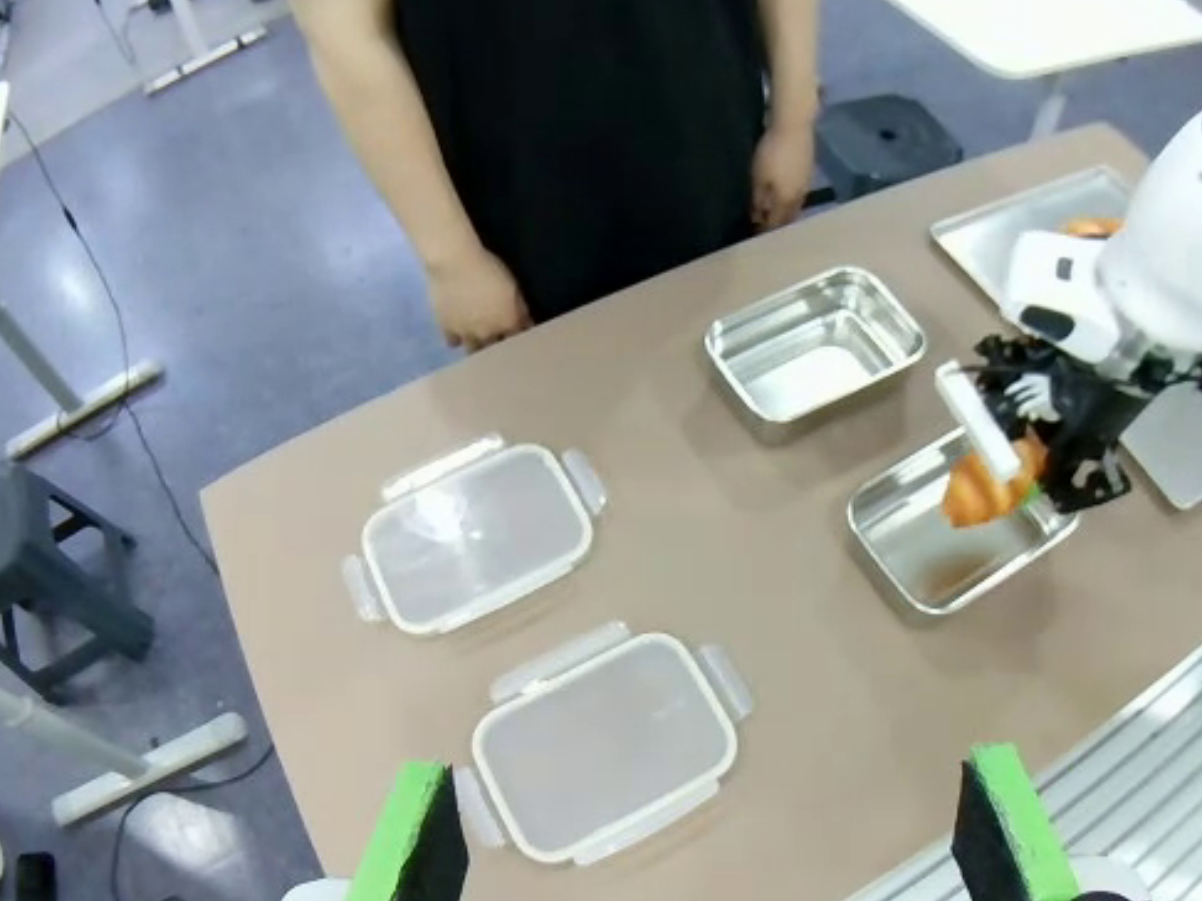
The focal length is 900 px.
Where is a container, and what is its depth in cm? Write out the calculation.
Location: (604, 738)
Edge pixels: (551, 651), (649, 835)
Size in the image = sqrt((649 - 551)**2 + (835 - 651)**2) = 208 px
Actual size ~ 16.6 cm
Depth = focal length * actual size / size in the image = 900 * 16.6 / 208 = 71.8 cm
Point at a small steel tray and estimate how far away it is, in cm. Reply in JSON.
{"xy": [936, 565], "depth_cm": 74.7}
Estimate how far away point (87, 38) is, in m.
2.744
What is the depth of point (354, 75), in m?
0.647
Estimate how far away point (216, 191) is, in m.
2.234
